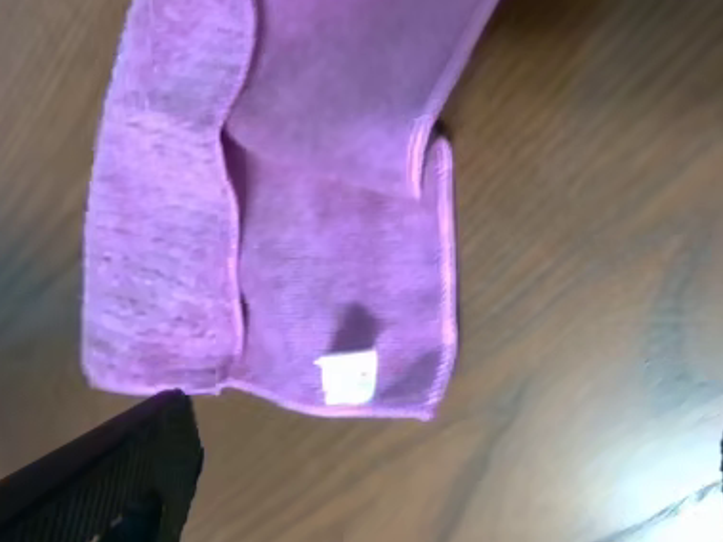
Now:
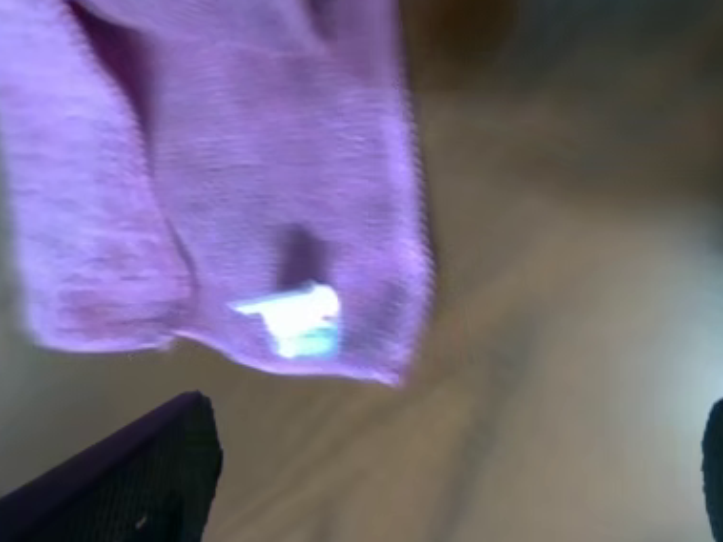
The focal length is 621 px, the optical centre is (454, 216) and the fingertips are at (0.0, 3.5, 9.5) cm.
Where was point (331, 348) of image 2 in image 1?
[369, 397]
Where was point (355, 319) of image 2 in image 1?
[391, 376]
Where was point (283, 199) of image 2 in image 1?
[346, 285]
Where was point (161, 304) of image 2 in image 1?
[216, 358]
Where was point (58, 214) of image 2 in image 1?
[143, 280]
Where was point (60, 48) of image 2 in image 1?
[192, 161]
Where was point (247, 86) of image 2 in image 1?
[327, 203]
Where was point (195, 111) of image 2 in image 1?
[281, 215]
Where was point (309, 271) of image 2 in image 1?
[359, 339]
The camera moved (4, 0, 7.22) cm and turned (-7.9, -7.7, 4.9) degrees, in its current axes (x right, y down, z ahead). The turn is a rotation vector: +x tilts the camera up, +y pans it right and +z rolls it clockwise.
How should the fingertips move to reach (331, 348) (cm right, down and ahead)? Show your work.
Match in image 1: (369, 397)
Lens distortion: small
Without the rotation = (369, 397) rotated by (7.9, 7.7, -4.9) degrees = (466, 309)
Disparity in x = 466 − 331 = 135 px
Pixels from centre = 466 − 454 = 12 px
Depth = (focal length × move right − pixels from centre × move ahead) / disparity = (621 × 4 − 12 × 7.22) / 135 = (2484 − 86.64) / 135 = 2397.36 / 135 = 17.8 cm
Right of the camera = (x − centre x) × depth / focal length = (331 − 454) × 17.8 / 621 = -3.5 cm
Down from the camera = (y − centre y) × depth / focal length = (348 − 216) × 17.8 / 621 = 3.8 cm
From the fingertips = (right, down, depth) − fingertips = (-3.5, 3.8, 17.8) − (0.0, 3.5, 9.5) = (-3.5, 0.3, 8.3) cm
Between the fingers? no
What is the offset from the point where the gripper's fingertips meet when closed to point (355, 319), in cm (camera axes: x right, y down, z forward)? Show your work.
Match in image 1: (391, 376)
Lens distortion: small
Without the rotation = (391, 376) rotated by (7.9, 7.7, -4.9) degrees = (485, 288)
Disparity in x = 485 − 355 = 130 px
Pixels from centre = 485 − 454 = 31 px
Depth = (focal length × move right − pixels from centre × move ahead) / disparity = (621 × 4 − 31 × 7.22) / 130 = (2484 − 223.82) / 130 = 2260.18 / 130 = 17.4 cm
Right of the camera = (x − centre x) × depth / focal length = (355 − 454) × 17.4 / 621 = -2.8 cm
Down from the camera = (y − centre y) × depth / focal length = (319 − 216) × 17.4 / 621 = 2.9 cm
From the fingertips = (right, down, depth) − fingertips = (-2.8, 2.9, 17.4) − (0.0, 3.5, 9.5) = (-2.8, -0.6, 7.9) cm
Between the fingers? no
